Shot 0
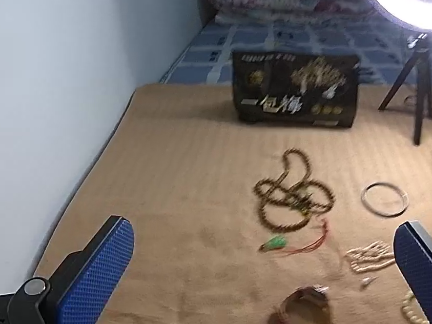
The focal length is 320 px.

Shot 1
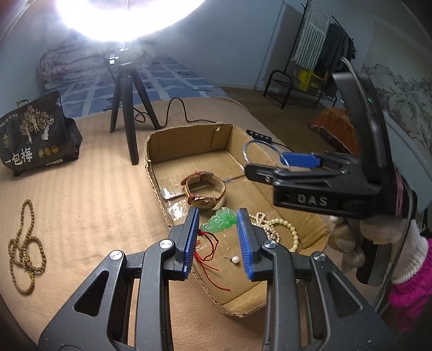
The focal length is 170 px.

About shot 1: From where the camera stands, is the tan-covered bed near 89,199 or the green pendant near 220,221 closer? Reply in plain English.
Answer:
It's the green pendant.
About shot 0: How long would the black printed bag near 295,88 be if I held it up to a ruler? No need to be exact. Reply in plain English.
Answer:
Best guess, 23 centimeters.
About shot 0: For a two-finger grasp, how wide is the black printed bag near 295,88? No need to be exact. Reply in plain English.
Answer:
Around 14 centimeters across.
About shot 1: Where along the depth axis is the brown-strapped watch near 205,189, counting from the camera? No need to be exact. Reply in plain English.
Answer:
Approximately 26 centimeters.
